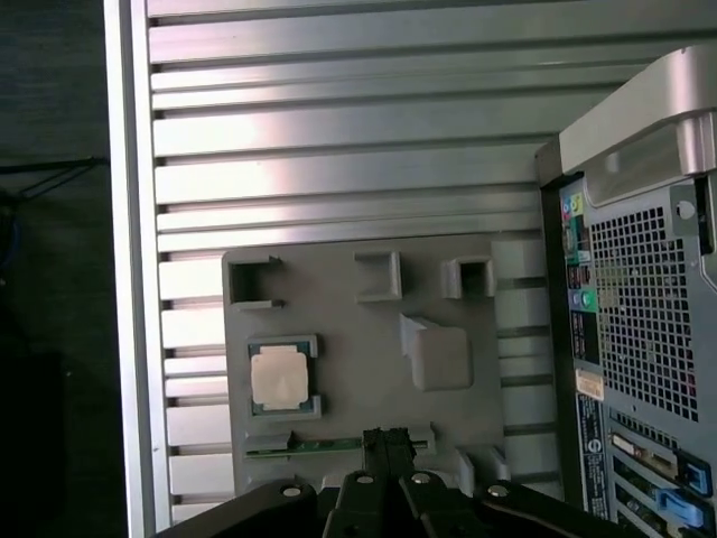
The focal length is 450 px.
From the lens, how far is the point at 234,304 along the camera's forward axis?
32.0 cm

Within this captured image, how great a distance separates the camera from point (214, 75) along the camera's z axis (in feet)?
1.217

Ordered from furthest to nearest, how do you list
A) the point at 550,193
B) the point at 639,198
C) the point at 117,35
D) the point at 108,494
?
the point at 108,494
the point at 117,35
the point at 550,193
the point at 639,198

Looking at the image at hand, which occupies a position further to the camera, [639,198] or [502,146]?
[502,146]

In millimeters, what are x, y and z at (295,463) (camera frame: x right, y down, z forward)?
(-49, 151, 352)

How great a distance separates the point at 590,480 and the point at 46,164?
3.975 ft

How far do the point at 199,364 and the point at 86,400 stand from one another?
3.469 feet

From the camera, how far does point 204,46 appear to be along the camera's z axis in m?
0.371

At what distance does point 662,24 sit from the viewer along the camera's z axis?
0.369 metres

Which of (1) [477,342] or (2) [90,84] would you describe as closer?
(1) [477,342]

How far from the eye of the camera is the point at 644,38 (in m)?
0.368

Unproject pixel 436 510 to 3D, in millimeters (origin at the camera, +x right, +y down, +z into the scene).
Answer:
(17, 51, 95)

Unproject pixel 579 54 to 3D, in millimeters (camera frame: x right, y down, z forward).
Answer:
(187, -183, 368)

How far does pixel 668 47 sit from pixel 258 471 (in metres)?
0.485

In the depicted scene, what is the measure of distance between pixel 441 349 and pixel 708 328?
124mm

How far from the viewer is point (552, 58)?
0.368 meters

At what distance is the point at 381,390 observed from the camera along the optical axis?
0.355 meters

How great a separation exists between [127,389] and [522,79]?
1.366 ft

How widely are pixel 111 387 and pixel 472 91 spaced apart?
1210 mm

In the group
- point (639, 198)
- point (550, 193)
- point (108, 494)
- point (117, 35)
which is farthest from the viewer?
point (108, 494)

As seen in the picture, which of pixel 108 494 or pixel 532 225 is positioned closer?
pixel 532 225

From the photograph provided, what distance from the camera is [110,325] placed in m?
1.201

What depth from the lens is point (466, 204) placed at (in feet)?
1.200
